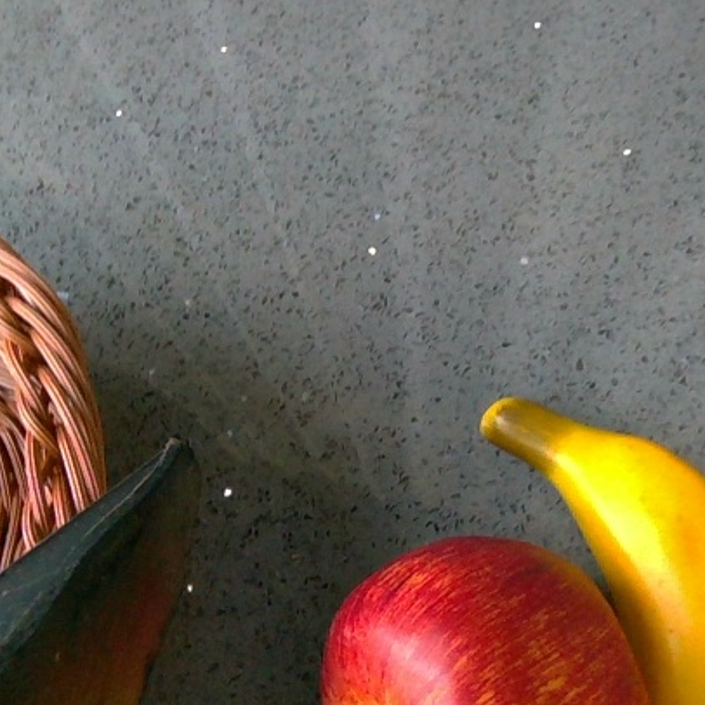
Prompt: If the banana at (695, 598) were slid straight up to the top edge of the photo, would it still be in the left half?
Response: no

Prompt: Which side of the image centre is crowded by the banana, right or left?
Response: right

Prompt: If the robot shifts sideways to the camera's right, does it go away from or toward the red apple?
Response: toward

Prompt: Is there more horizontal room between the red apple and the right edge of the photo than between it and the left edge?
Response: no

